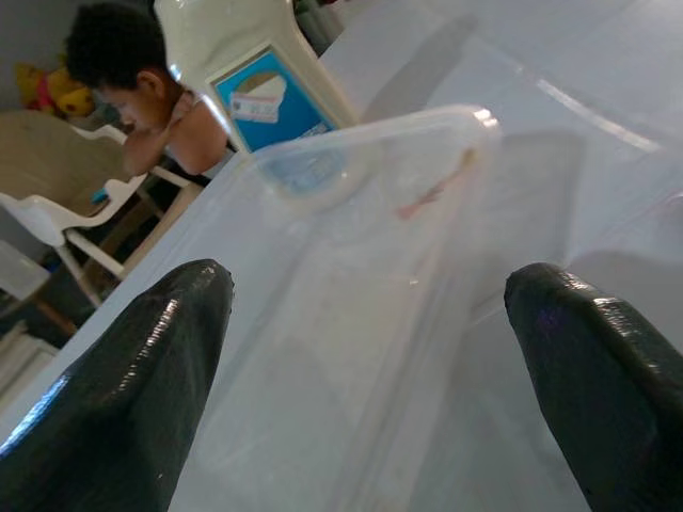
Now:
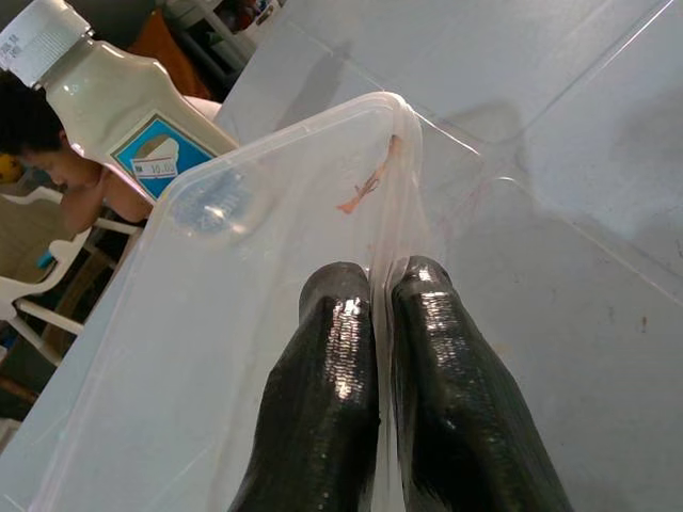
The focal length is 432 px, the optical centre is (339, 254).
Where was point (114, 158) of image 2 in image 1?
[213, 88]
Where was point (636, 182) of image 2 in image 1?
out of view
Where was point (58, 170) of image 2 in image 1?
[129, 110]
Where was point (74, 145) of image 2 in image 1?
[171, 67]
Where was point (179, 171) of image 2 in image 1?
[279, 119]
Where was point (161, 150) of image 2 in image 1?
[266, 89]
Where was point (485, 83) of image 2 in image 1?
[677, 72]
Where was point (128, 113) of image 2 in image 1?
[240, 38]
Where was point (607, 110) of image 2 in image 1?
out of view
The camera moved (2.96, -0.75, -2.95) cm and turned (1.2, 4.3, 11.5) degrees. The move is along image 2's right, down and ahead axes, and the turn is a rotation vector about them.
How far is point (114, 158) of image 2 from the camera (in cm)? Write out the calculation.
Same point in image 1: (213, 88)
Lens distortion: small
Without the rotation = (213, 88) rotated by (-1.2, -4.3, -11.5) degrees = (148, 126)
Disparity in x = 148 - 114 = 34 px
Pixels from centre = 148 - 339 = -191 px
Depth = (focal length * move right - pixels from centre * move ahead) / disparity = (432 * 2.96 - (-191) * (-2.95)) / 34 = (1278.72 - 563.45) / 34 = 715.27 / 34 = 21.0 cm
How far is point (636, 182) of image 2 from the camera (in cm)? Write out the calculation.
Same point in image 1: out of view, so can't triangulate
Depth ~ 12.9 cm
